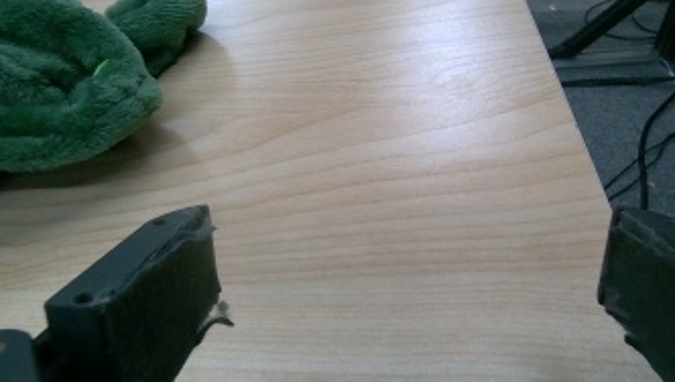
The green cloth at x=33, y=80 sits 19 cm from the camera.
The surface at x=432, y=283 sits 13 cm from the camera.
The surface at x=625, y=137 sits 103 cm from the camera.
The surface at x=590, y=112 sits 111 cm from the camera.
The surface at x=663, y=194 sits 91 cm from the camera.
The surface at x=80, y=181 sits 19 cm from the camera.
